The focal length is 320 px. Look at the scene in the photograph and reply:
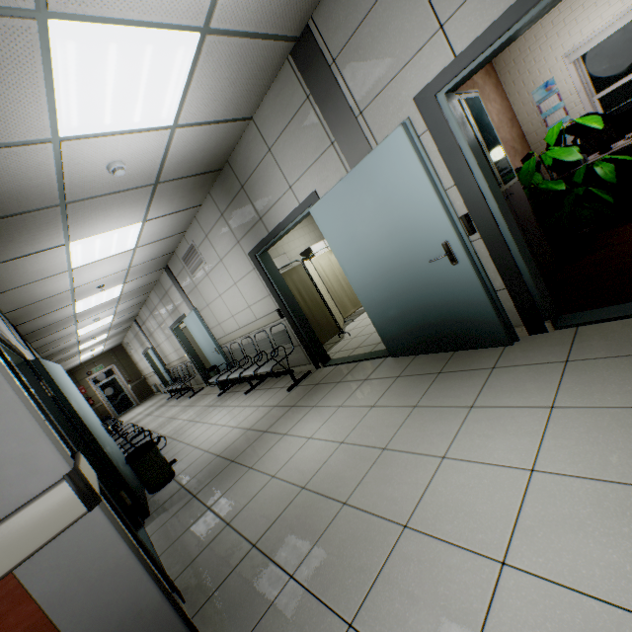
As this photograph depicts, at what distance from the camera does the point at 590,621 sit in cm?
101

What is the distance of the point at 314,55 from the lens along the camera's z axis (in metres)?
2.84

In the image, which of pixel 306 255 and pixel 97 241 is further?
pixel 306 255

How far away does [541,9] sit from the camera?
1.86 metres

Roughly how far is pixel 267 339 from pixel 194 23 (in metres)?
4.37

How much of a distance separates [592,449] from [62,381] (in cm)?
474

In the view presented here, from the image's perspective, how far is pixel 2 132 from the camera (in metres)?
2.17

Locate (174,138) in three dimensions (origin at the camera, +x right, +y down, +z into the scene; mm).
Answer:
(-1451, -1815, 3236)

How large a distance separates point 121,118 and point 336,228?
213 centimetres

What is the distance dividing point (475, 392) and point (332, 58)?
3056 mm

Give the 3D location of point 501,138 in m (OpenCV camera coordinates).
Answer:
(3.04, -2.91, 5.20)

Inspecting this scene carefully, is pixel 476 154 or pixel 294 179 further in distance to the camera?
pixel 294 179

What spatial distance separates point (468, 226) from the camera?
8.66 feet

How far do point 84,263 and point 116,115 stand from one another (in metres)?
3.14

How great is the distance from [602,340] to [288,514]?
8.27ft

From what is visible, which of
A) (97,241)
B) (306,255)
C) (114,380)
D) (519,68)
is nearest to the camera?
(97,241)

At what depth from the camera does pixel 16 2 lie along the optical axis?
5.16 feet

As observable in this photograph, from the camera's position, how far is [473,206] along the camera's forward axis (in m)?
2.56

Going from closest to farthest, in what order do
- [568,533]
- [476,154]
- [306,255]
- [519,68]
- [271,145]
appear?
[568,533] → [476,154] → [271,145] → [519,68] → [306,255]

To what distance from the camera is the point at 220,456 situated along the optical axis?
3.97 meters

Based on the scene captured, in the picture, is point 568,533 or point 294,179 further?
point 294,179

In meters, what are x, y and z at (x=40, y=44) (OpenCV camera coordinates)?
(-1.58, -1.56, 1.82)

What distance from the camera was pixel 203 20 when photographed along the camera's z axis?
86.6 inches
